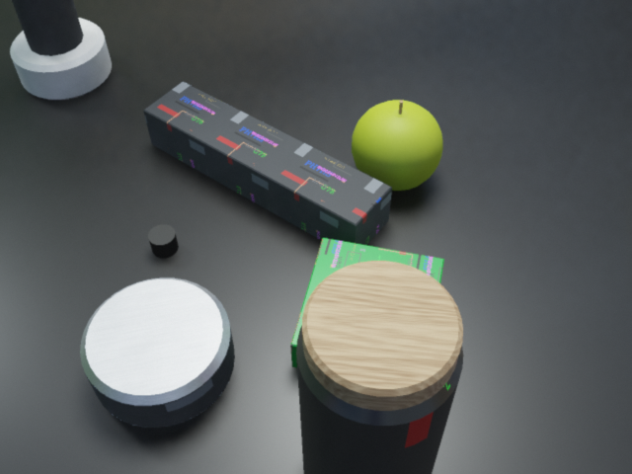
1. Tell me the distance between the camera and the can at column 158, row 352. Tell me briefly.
Somewhere near 15.7 inches.
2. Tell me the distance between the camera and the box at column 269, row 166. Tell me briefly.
Somewhere near 19.3 inches.
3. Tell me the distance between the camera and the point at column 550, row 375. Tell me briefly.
Somewhere near 16.7 inches.
